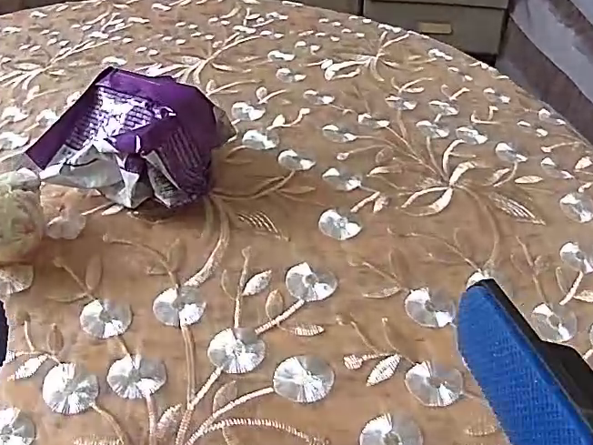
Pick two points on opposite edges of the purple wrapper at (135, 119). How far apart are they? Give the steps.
Actual size ≈ 7.2 cm
Opposite edges: (110, 198), (149, 77)
Apparent size = √((149 - 110)² + (198 - 77)²) = 127 px
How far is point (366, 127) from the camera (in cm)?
38.7
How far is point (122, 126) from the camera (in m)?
0.30
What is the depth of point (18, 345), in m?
0.23
